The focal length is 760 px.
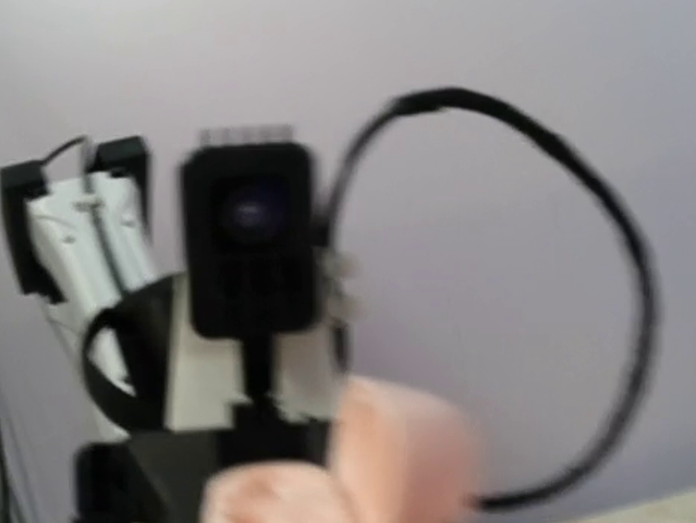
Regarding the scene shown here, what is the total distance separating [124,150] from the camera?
0.452m

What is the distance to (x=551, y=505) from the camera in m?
0.739

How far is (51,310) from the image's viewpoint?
0.476m

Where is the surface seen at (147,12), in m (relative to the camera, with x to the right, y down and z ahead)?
(-0.185, -0.233, 0.681)

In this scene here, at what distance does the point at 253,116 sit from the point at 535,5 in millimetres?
279

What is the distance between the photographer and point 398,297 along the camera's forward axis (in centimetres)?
72.0

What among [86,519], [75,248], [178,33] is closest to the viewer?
[86,519]

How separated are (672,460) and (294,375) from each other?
0.665 meters

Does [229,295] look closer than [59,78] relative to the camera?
Yes

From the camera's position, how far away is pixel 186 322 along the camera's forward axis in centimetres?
21.1

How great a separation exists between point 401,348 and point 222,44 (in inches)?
13.02

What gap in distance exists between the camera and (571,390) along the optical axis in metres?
0.732

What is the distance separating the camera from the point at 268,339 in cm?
20.3

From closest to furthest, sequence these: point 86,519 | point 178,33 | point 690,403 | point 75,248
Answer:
point 86,519, point 75,248, point 178,33, point 690,403

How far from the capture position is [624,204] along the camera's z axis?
707 mm

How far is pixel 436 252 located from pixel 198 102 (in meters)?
0.261

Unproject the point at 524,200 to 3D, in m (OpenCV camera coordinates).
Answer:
(0.165, -0.058, 0.707)

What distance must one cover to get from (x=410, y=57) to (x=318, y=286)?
53.5 centimetres

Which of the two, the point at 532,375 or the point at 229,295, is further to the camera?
the point at 532,375

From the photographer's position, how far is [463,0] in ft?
2.231

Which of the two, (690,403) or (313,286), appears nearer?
(313,286)

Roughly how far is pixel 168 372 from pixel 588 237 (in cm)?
53.6

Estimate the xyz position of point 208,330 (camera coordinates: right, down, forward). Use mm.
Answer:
(-35, 17, 192)
